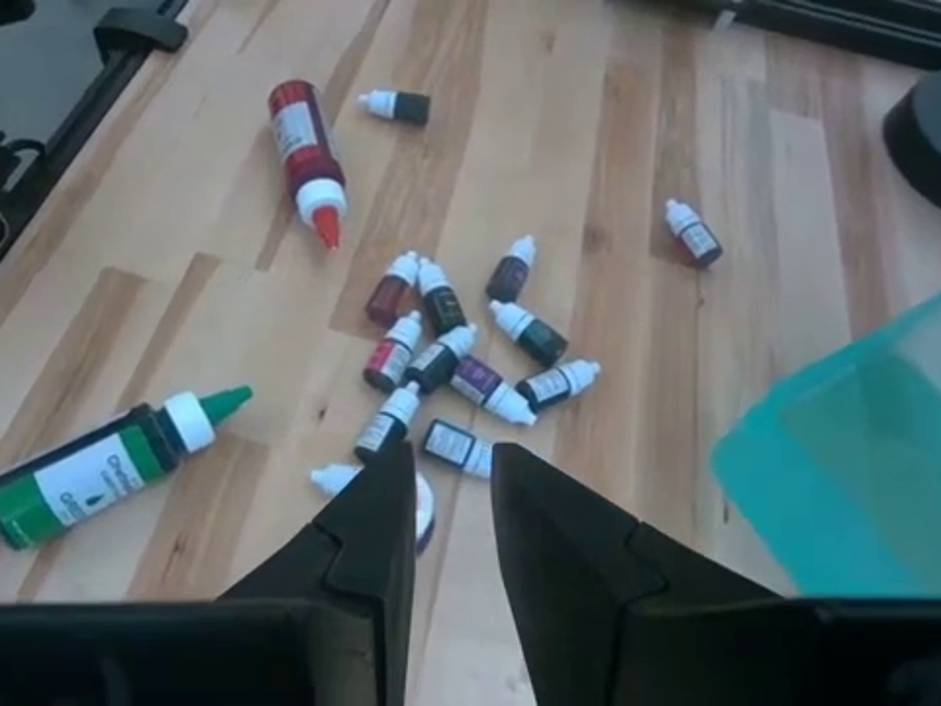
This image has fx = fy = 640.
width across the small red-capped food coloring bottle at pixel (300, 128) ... 3.0 centimetres
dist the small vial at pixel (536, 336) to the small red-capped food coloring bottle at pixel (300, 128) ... 18.4 centimetres
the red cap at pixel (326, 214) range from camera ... 36.3 centimetres
